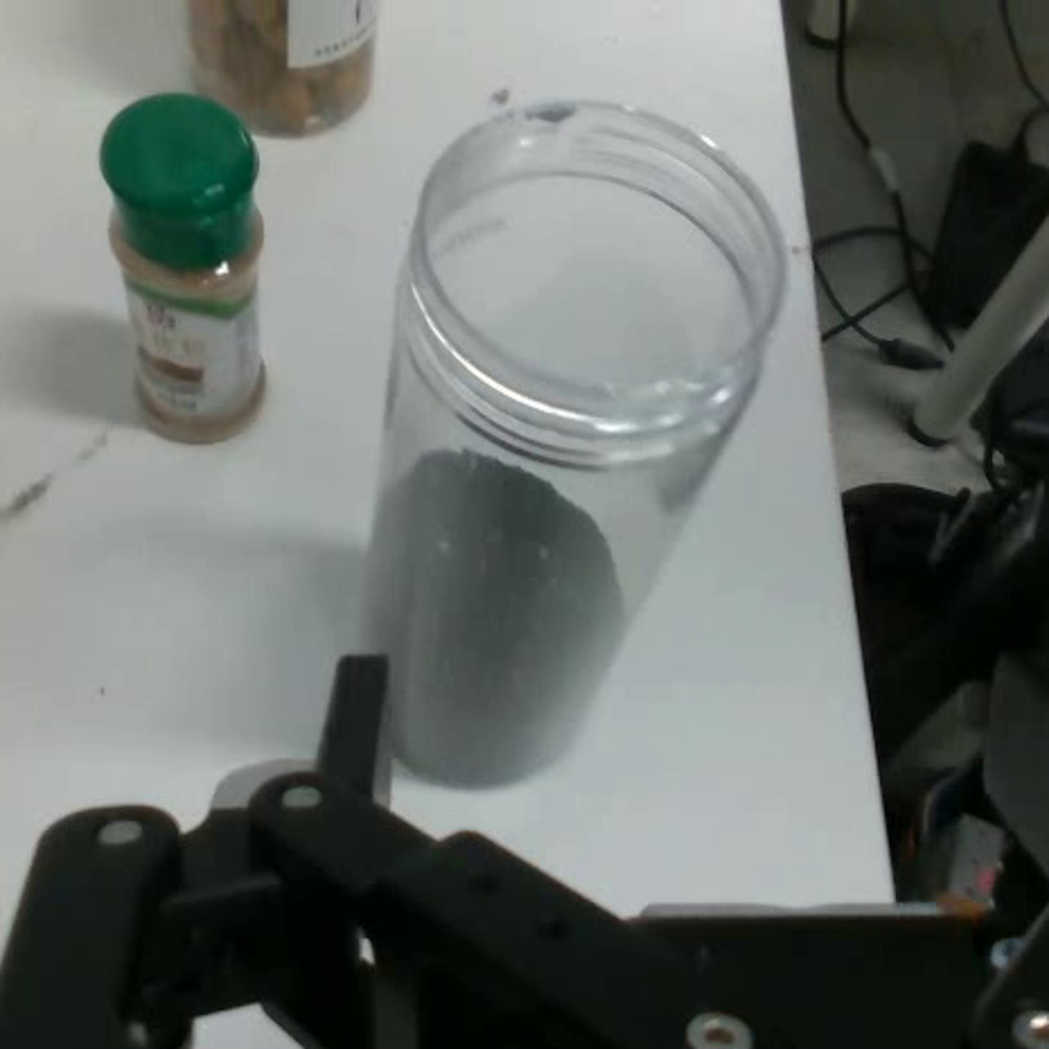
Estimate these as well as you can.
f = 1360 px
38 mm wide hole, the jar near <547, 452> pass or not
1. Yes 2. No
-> 2
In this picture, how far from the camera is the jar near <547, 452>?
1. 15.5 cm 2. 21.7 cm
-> 2
